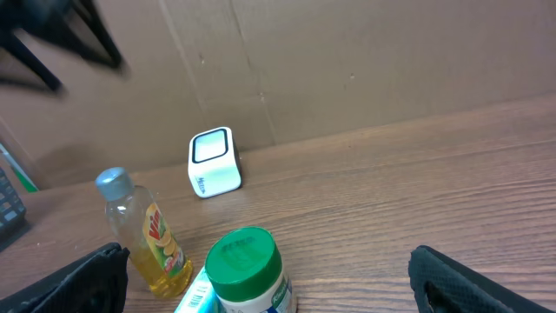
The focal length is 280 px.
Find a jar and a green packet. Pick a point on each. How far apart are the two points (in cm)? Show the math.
Jar: at (246, 273), depth ~ 22.9 cm
Green packet: at (195, 299), depth ~ 26.2 cm
Offset in the image plane ~ 6.4 cm
Depth offset = 26.2 - 22.9 = 3.3 cm
Straight-line distance = sqrt(offset in the image plane**2 + depth offset**2) = sqrt(6.4**2 + 3.3**2) = 7.2 cm
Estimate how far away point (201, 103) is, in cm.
64.9
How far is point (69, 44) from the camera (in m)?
0.226
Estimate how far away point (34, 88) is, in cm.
29.3
